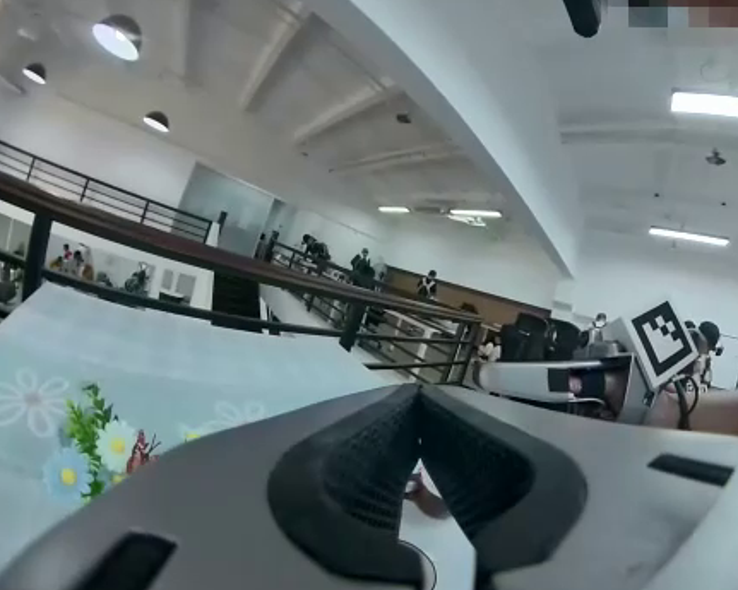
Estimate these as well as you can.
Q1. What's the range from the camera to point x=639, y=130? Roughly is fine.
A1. 1.6 meters

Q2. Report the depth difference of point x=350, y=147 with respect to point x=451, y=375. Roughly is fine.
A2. 3.0 meters

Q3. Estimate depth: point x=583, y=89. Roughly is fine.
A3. 1.6 meters

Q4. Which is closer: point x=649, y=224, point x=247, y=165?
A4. point x=649, y=224

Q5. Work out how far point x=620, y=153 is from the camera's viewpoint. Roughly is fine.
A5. 2.0 meters

